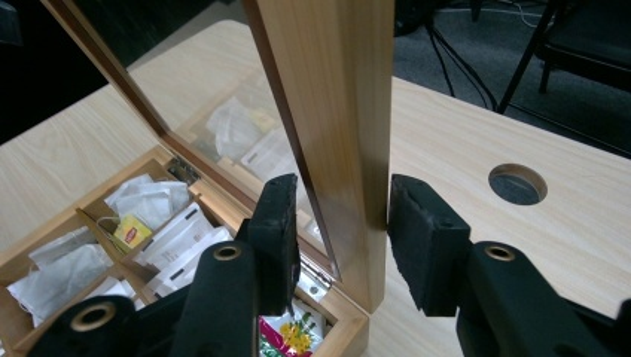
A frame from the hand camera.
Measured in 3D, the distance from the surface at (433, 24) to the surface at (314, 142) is 75.1 in.
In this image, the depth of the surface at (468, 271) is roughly 2.7 in.
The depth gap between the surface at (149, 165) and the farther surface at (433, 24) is 55.8 in.
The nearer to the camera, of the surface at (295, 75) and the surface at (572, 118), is the surface at (295, 75).
